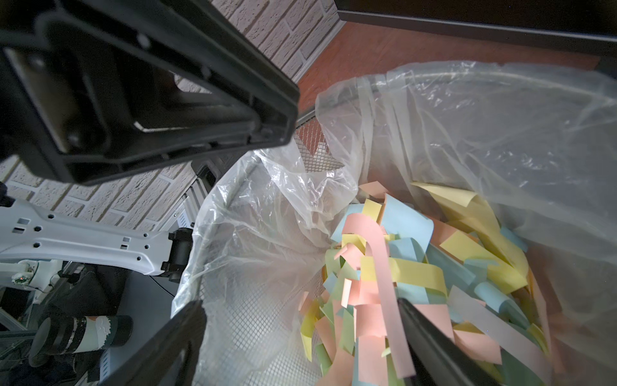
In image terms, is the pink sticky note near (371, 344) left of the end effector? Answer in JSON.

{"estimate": false}

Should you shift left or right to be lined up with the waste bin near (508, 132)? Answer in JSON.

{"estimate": "right"}

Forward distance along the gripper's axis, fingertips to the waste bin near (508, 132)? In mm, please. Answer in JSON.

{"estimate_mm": 42}

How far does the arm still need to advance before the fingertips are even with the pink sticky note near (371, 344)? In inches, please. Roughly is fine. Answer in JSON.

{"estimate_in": 1}

